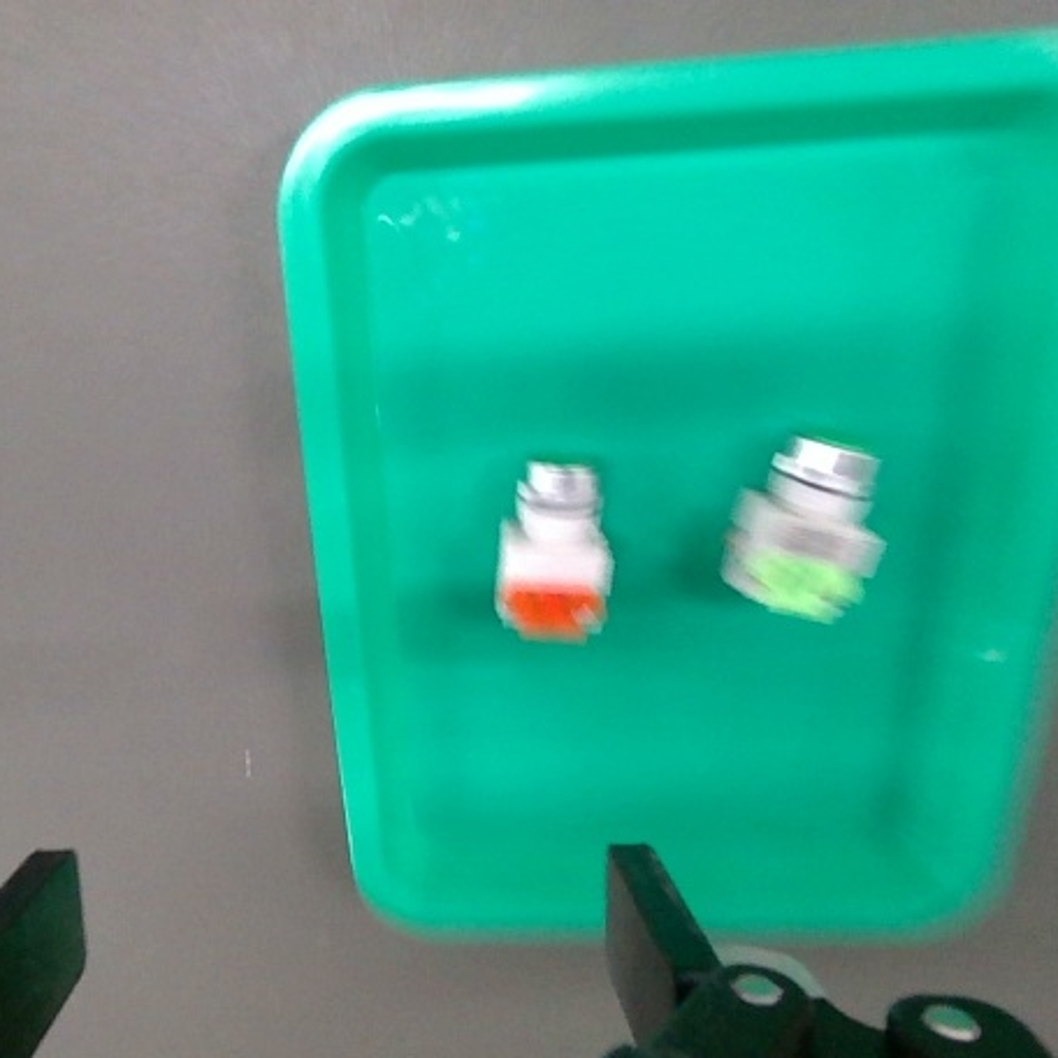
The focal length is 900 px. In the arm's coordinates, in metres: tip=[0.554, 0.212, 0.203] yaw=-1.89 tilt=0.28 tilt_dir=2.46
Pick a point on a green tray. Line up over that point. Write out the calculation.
Green tray: at (646, 272)
Where the gripper would land: (430, 545)
Error right in the image: about 0.076 m
Error up in the image: about 0.102 m
Image right, in the arm's axes = (cos(yaw), sin(yaw)) = (cos(-1.89), sin(-1.89)) = (-0.314, -0.949)
Image up, in the arm's axes = (-sin(yaw), cos(yaw)) = (0.949, -0.314)
Move = error right * image right + error up * image up = 0.076 * (-0.314, -0.949) + 0.102 * (0.949, -0.314) = (0.073, -0.104) m
Goal = tip + move = (0.554, 0.212) + (0.073, -0.104) = (0.627, 0.108) m
Length of the move = sqrt(0.073^2 + (-0.104)^2) = 0.127 m
Lined up to begin with (within 0.02 m)? 0.127 >= 0.02, so no
